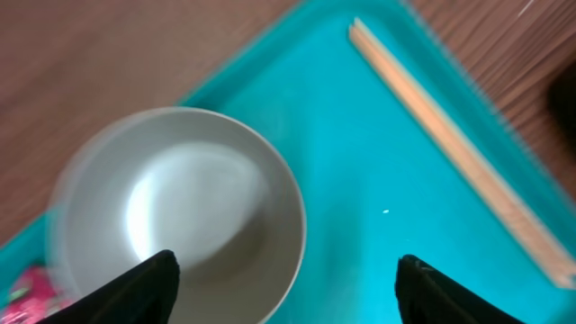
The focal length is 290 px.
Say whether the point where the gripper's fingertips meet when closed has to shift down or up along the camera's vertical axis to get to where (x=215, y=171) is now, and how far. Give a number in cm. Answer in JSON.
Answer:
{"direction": "up", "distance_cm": 2.8}

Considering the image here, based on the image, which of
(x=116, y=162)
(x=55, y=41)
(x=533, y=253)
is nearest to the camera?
(x=116, y=162)

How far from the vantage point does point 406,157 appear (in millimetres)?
200

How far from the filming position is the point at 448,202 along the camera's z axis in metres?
0.203

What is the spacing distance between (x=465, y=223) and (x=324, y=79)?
141 millimetres

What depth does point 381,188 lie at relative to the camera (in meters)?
0.198

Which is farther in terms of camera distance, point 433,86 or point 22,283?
point 433,86

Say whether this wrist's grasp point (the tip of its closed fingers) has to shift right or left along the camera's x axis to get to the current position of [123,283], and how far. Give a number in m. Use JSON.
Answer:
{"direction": "left", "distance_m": 0.038}

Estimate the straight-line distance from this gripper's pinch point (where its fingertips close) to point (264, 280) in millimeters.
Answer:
80

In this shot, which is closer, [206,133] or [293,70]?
[206,133]

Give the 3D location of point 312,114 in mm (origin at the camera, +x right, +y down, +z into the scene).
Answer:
(16, -32, 194)

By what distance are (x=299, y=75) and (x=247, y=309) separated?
0.471 feet

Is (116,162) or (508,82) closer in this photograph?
(116,162)

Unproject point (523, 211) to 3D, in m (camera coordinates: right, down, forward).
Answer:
(0.168, 0.035, 0.207)

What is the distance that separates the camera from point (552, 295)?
0.211m

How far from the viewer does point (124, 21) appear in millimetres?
184

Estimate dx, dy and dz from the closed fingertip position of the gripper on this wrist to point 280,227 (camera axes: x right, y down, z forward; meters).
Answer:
(-0.004, 0.006, 0.085)

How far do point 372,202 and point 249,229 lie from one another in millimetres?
83

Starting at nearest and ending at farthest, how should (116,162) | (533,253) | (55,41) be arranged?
1. (116,162)
2. (55,41)
3. (533,253)

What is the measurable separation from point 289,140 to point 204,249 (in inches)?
3.44

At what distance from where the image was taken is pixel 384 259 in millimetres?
199

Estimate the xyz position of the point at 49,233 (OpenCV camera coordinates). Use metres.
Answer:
(-0.141, 0.042, 0.171)

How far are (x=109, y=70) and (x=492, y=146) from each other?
261mm

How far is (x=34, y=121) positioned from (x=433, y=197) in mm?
263

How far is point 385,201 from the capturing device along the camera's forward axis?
0.652 ft

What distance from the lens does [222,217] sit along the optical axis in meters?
0.184

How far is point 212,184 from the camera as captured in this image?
18.4cm
